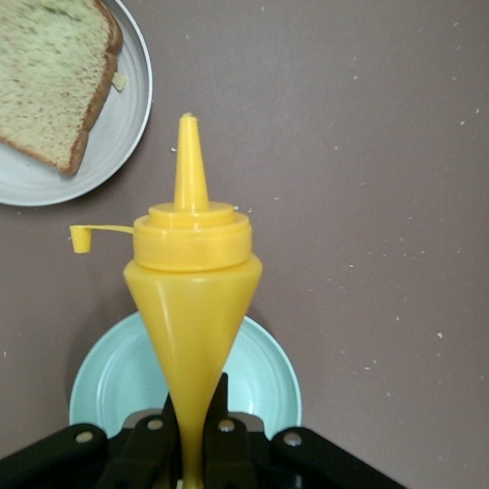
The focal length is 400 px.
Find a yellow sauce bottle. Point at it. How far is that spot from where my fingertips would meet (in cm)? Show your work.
Where the fingertips would meet: at (203, 396), depth ≈ 16.4 cm
Yellow sauce bottle: at (193, 271), depth ≈ 11.2 cm
Forward = object depth − fingertip depth = 11.2 − 16.4 = -5.2 cm
Right of the fingertips ≈ 0.1 cm
Down from the fingertips ≈ -5.4 cm
Distance = √(forward² + right² + down²) = √((-5.2)² + 0.1² + (-5.4)²) = 7.5 cm
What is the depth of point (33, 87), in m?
0.329
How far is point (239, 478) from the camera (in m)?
0.089
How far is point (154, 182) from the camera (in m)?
0.361
